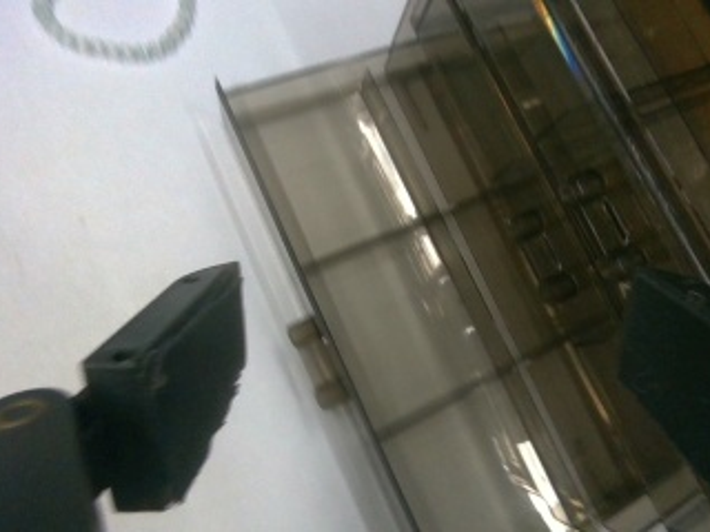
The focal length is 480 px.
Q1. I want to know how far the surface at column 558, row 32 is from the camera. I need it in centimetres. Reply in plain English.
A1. The camera sees the surface at column 558, row 32 at a depth of 13.6 cm.

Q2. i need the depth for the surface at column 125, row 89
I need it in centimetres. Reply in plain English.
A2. The distance from the camera to the surface at column 125, row 89 is 21.2 cm.

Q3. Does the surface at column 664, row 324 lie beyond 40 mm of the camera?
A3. Yep.

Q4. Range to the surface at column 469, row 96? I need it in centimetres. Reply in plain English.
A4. The z-distance from the camera to the surface at column 469, row 96 is 18.5 cm.

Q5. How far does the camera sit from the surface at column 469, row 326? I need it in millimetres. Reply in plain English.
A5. The range from the camera to the surface at column 469, row 326 is 213 mm.

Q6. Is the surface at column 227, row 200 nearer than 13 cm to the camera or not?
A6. Nope.

